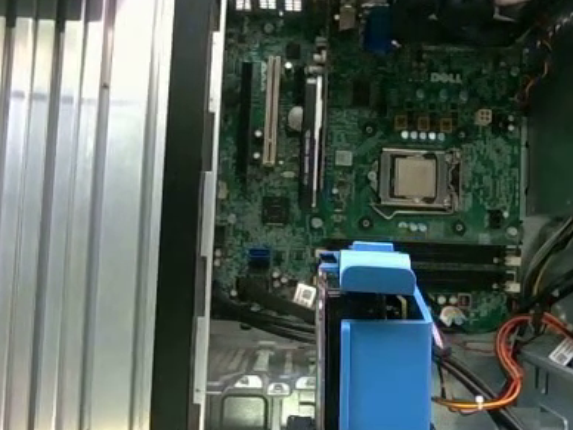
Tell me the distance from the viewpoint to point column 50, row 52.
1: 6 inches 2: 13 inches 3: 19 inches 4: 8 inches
3
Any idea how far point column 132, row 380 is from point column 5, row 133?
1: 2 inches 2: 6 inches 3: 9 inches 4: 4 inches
3
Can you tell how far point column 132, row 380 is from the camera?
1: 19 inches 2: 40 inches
1
